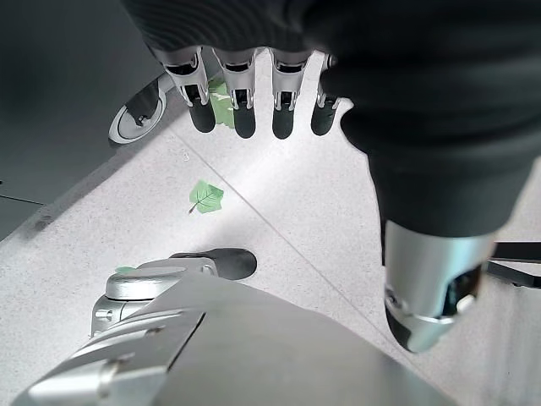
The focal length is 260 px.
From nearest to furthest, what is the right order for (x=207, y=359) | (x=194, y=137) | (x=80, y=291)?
(x=207, y=359)
(x=80, y=291)
(x=194, y=137)

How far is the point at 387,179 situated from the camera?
0.066m

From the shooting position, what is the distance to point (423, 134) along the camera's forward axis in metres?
0.055

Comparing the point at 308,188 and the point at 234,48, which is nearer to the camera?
the point at 234,48

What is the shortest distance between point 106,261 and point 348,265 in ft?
1.800

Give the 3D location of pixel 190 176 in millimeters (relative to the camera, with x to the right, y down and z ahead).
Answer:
(-205, -101, 634)

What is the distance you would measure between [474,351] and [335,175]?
0.573 meters

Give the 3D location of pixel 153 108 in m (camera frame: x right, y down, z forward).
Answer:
(-0.254, -0.227, 0.549)

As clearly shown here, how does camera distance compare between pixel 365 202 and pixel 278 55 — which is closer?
pixel 278 55

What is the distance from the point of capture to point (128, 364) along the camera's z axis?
0.352 feet

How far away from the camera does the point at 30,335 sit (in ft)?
1.752

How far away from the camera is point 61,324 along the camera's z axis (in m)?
0.540

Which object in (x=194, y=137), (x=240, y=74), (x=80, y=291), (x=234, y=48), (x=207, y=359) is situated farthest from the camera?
(x=194, y=137)

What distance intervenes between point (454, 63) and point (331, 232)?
2.082 feet

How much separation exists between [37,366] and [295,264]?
1.867 ft

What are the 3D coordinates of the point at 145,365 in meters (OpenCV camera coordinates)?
(-0.053, 0.059, 0.107)

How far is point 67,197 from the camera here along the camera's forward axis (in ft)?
1.907

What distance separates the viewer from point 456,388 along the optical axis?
652 mm

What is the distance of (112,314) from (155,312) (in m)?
0.112

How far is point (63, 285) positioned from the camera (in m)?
0.551

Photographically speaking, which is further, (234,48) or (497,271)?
(497,271)

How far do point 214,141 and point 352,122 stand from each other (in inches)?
25.34

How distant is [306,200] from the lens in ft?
2.208
